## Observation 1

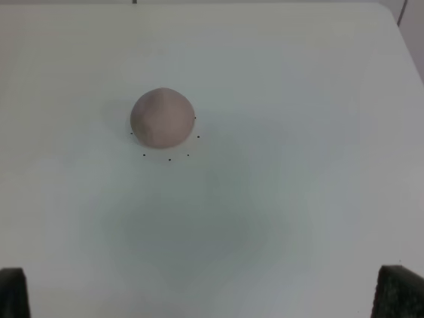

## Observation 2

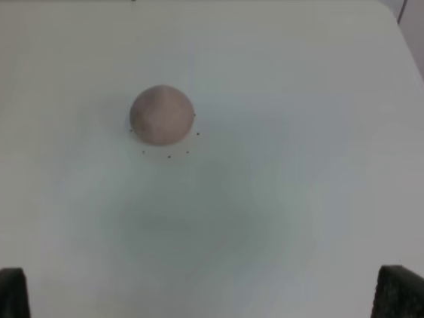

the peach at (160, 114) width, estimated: 71 mm
